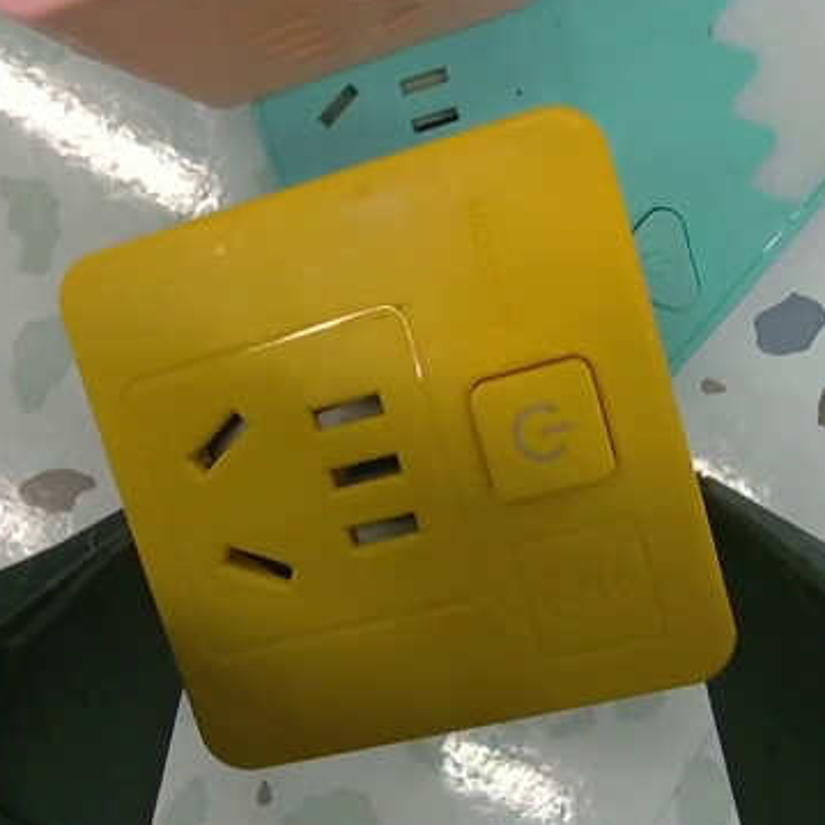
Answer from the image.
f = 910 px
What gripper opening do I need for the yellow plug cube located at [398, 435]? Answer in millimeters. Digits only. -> 57
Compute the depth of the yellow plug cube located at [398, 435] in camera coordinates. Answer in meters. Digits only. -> 0.089
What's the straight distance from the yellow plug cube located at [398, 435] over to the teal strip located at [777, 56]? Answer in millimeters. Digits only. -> 91
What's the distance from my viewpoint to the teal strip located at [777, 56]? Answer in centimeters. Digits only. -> 13.7
